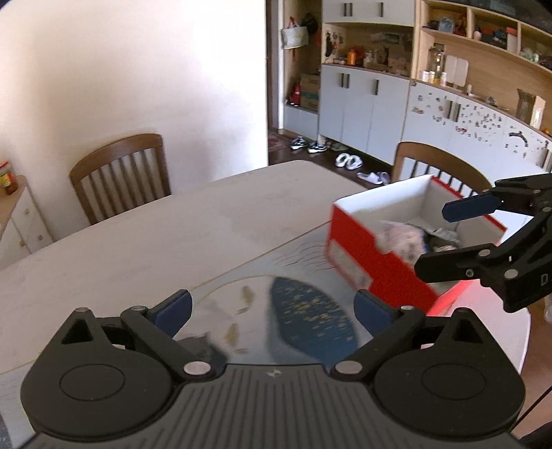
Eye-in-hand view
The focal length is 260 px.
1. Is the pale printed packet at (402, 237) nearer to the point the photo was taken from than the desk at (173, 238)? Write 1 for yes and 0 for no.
1
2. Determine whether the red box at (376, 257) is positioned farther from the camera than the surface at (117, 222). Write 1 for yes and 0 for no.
0
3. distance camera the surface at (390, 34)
170.1 cm.
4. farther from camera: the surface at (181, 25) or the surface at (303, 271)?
The surface at (181, 25).
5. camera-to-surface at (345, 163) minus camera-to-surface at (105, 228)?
187.8 cm.
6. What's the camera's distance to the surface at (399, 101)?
171.7 cm.
